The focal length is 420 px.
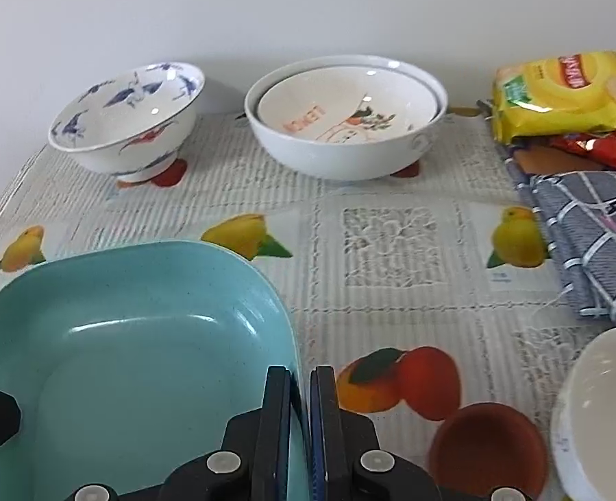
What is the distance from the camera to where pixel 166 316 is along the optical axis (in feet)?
0.49

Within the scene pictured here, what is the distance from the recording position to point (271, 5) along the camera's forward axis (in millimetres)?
429

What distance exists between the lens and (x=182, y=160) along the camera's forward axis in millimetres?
453

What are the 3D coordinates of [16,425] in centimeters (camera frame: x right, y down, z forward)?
(-11.3, 6.6, 12.4)

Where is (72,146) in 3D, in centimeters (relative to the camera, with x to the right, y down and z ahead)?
(-25.9, -11.8, 40.7)

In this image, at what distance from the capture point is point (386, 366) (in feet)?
0.89

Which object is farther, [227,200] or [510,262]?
[227,200]

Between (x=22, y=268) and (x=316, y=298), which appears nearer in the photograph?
(x=316, y=298)

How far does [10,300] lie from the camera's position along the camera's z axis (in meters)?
0.14

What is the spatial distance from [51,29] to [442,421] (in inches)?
23.64

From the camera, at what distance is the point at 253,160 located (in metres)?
0.44

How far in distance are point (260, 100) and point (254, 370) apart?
1.128ft

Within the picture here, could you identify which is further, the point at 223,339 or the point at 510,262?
the point at 510,262

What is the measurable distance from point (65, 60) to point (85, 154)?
21.8cm

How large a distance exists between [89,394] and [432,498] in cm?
12.9

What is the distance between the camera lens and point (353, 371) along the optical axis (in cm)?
27.1

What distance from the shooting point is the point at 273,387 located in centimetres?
10.5

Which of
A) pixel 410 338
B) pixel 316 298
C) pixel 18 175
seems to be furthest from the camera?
pixel 18 175

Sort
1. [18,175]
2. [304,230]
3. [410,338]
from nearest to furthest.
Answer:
[410,338] < [304,230] < [18,175]

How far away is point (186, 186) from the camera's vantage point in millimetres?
419

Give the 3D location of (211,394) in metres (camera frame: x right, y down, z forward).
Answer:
(-0.033, 0.049, 0.137)

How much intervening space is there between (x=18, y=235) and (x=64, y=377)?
13.74 inches

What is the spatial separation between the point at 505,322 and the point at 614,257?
9.8 centimetres
